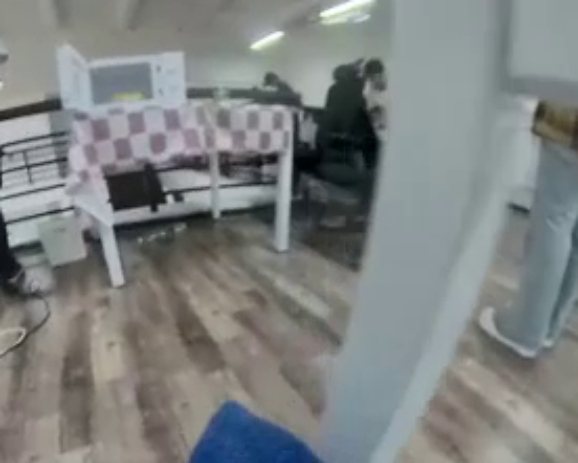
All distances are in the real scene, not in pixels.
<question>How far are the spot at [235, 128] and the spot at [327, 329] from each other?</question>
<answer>94cm</answer>
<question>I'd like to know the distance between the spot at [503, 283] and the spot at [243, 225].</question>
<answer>168cm</answer>
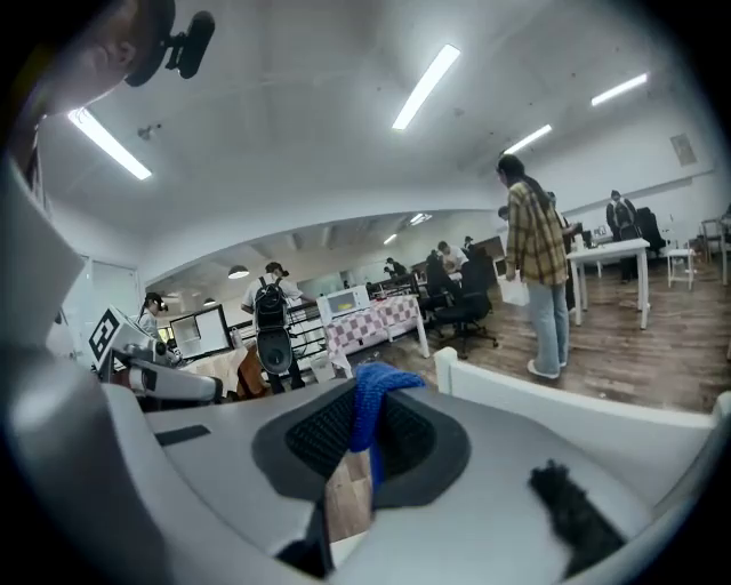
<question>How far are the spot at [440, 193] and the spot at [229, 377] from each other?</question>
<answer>460cm</answer>
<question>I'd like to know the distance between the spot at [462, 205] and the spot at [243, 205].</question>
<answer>438cm</answer>
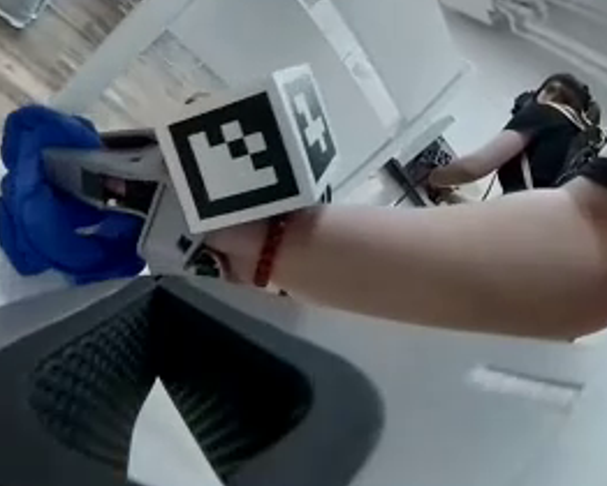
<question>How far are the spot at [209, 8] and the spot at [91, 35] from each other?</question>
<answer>184cm</answer>
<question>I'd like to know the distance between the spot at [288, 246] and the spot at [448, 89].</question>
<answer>35cm</answer>
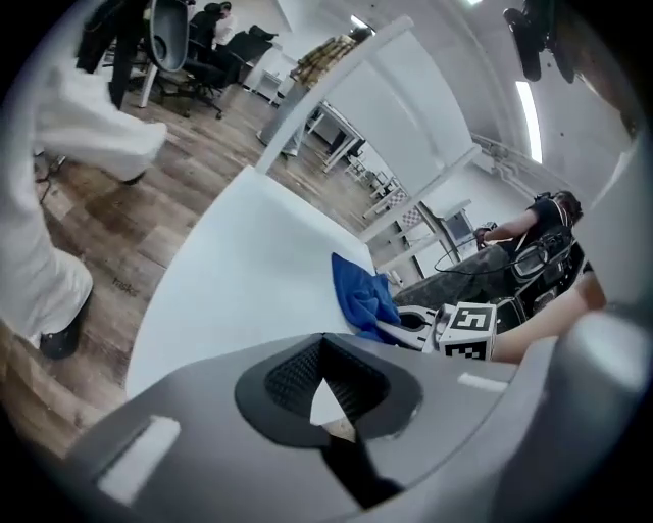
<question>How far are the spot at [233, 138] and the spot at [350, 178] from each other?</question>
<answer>294cm</answer>
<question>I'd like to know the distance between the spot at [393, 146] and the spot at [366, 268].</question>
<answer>29cm</answer>
